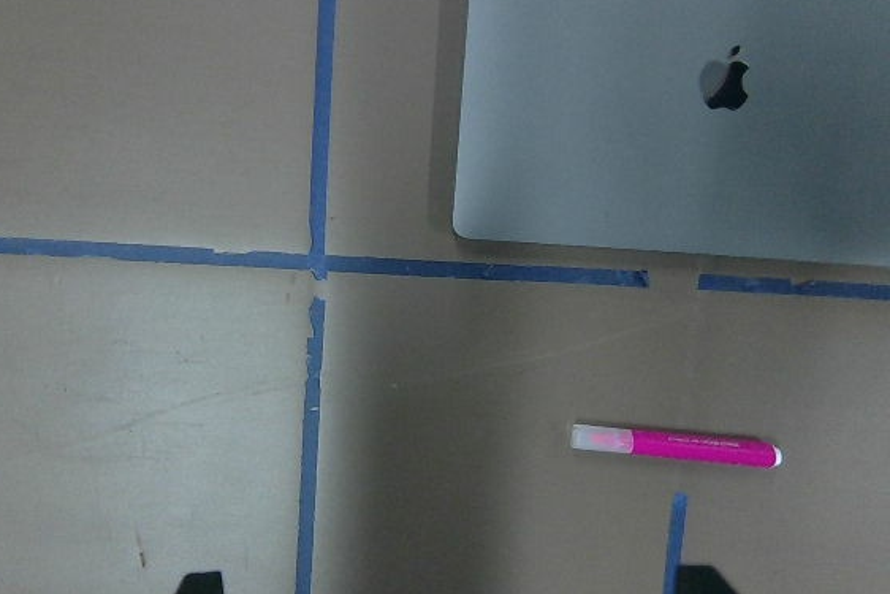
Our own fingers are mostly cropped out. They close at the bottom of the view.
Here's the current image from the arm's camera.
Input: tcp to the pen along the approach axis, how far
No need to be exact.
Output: 30 cm
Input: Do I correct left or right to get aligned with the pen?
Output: Right
